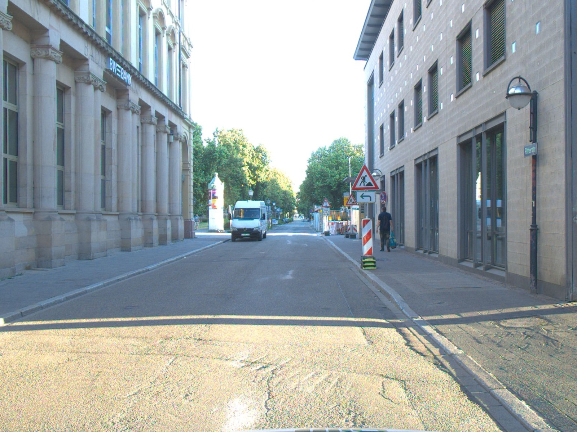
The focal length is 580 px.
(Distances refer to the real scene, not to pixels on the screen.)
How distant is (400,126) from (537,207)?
1551 centimetres

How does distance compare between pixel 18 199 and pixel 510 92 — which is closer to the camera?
pixel 510 92

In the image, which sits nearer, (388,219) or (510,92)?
(510,92)

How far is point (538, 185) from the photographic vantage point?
10233 mm

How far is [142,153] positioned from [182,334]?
21152 millimetres

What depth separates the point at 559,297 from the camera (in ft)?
31.4

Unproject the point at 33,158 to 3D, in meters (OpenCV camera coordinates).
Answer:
(-7.12, -1.52, 16.54)

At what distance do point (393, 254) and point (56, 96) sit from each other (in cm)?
1247

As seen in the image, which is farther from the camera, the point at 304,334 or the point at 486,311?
the point at 486,311

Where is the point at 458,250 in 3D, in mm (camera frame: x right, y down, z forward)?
(4662, 902, 15790)

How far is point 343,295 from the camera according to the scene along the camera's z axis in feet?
38.3

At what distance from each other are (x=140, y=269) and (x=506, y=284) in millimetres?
10557

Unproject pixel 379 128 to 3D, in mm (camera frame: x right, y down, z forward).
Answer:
(4988, -4582, 31716)

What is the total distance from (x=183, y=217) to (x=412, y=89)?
777 inches

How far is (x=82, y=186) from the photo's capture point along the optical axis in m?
19.5

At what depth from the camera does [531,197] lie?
1074cm

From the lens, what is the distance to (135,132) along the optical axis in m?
24.9

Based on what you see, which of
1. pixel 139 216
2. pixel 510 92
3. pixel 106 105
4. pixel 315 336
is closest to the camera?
pixel 315 336

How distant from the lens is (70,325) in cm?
874

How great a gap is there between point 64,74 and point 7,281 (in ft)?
25.4

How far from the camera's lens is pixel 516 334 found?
287 inches

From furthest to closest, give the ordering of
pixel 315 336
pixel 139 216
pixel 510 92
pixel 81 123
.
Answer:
1. pixel 139 216
2. pixel 81 123
3. pixel 510 92
4. pixel 315 336

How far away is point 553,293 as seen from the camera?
9818mm
